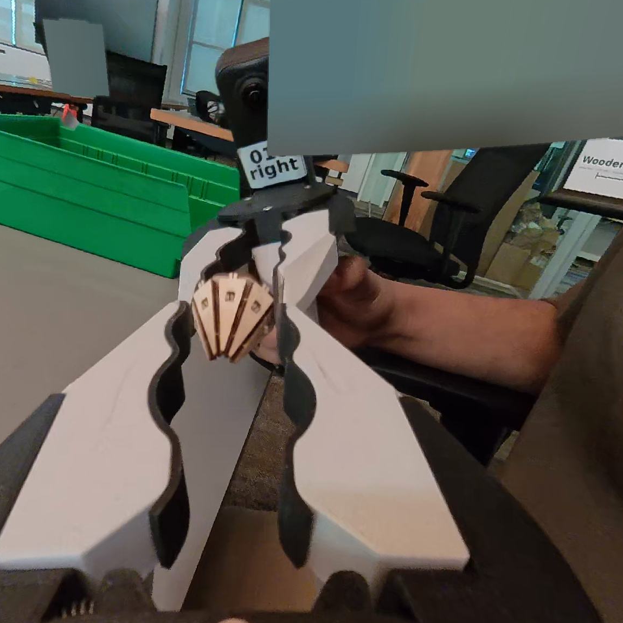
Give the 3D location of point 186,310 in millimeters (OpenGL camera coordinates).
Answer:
(-38, 0, -122)

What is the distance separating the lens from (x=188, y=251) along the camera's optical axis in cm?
22.8

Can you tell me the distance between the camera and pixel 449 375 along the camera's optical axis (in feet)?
1.324

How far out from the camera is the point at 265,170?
0.964 ft

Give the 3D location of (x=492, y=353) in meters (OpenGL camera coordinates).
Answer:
(0.142, -0.036, -0.389)

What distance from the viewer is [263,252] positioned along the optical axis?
26.8 centimetres

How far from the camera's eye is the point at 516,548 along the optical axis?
0.068 meters

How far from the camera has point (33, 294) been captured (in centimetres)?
34.5

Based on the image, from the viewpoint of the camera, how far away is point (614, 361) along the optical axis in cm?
24.7

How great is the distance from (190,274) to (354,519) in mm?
155

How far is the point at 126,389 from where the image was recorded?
8.8 cm

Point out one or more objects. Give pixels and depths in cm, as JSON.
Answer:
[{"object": "green bin", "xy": [81, 190], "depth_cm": 42.7}, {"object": "drum", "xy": [230, 319], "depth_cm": 15.2}]
